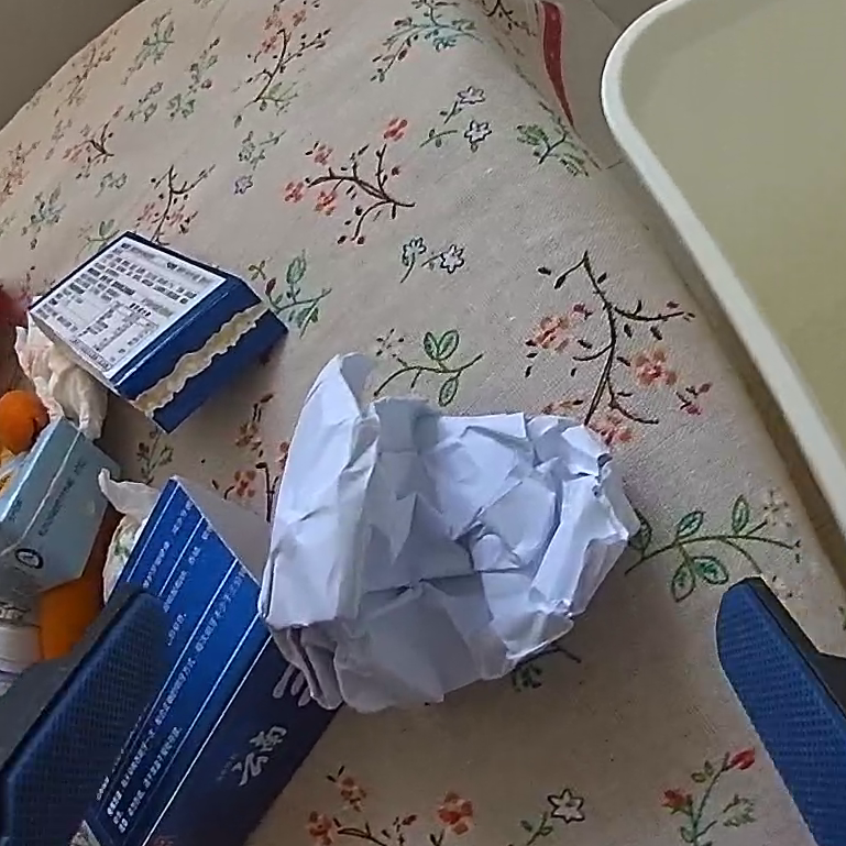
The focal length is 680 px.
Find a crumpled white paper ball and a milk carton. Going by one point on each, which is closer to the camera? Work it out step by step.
Crumpled white paper ball: at (443, 544), depth ≈ 14.7 cm
Milk carton: at (26, 523), depth ≈ 18.7 cm
Comparison: 14.7 < 18.7
Closer to the camera: crumpled white paper ball
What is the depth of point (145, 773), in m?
0.15
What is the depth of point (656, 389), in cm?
16.2
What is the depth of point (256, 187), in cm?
25.4
